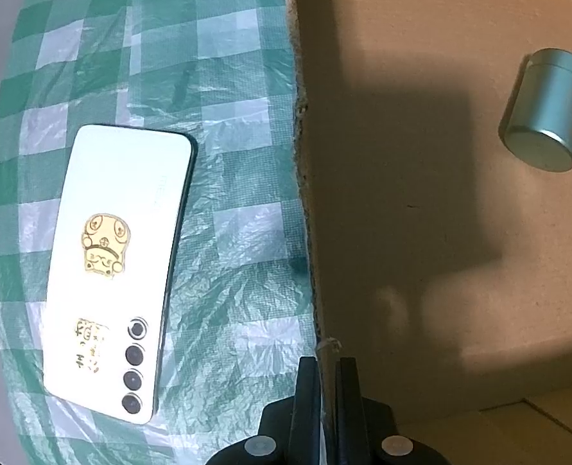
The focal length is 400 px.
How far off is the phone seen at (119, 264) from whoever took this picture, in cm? 19.7 centimeters
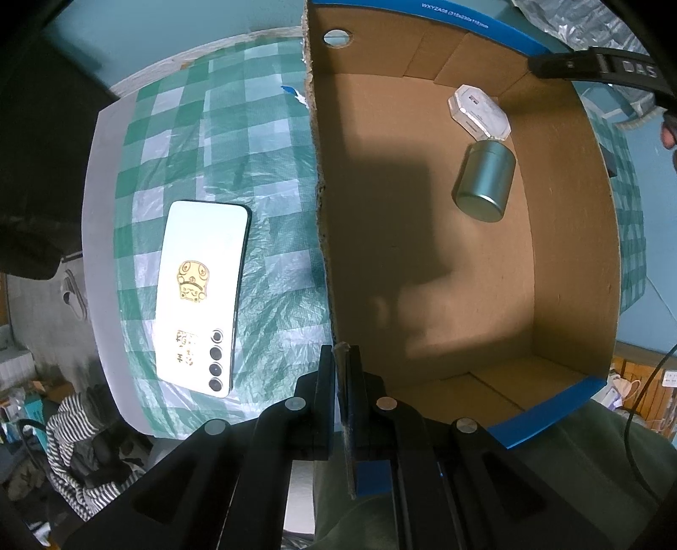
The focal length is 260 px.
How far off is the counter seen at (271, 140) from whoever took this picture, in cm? 18.7 centimeters
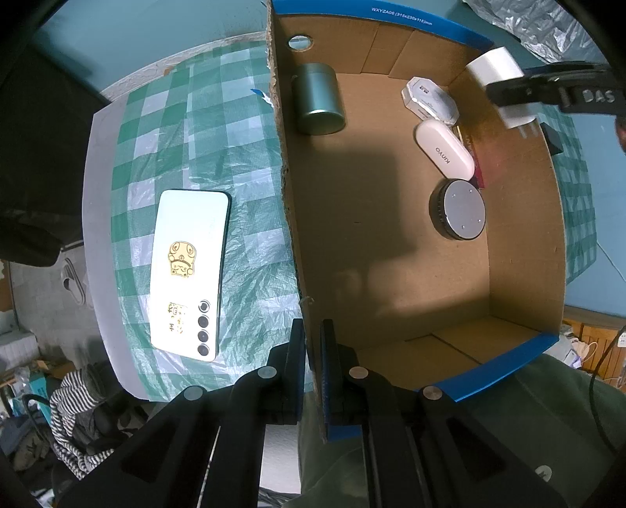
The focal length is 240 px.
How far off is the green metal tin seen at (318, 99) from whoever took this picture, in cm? 16.2 centimeters
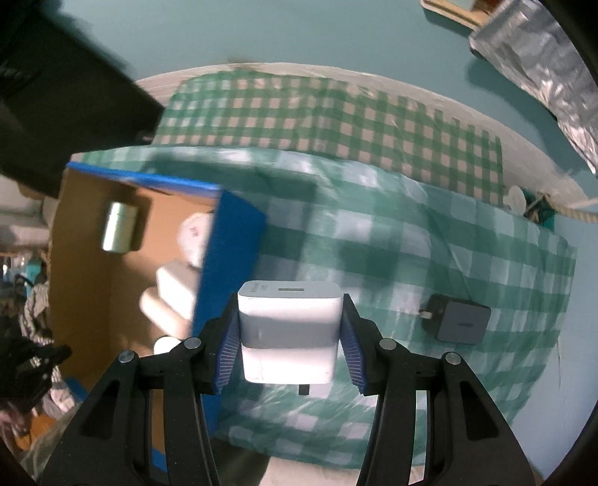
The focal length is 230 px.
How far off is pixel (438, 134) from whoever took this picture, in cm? 50.6 centimeters
